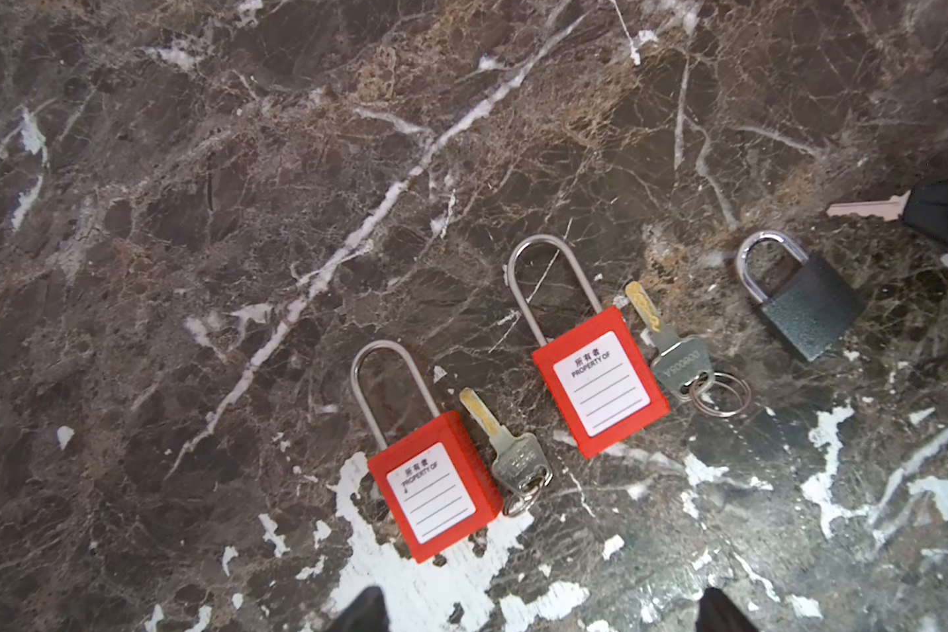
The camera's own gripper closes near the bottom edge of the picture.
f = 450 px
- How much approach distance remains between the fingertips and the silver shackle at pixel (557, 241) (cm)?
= 12.5
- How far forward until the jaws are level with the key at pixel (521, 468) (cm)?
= 9.2
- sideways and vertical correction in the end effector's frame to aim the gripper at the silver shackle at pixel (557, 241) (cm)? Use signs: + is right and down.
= [1.0, -4.5]
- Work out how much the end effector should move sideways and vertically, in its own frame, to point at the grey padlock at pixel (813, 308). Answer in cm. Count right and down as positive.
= [11.1, -2.6]
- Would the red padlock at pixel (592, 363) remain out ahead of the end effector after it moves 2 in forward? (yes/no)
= yes
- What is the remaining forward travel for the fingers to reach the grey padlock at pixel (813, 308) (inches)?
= 4.0
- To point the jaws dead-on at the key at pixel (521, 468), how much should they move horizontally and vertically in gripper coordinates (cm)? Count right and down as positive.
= [-0.5, 3.9]
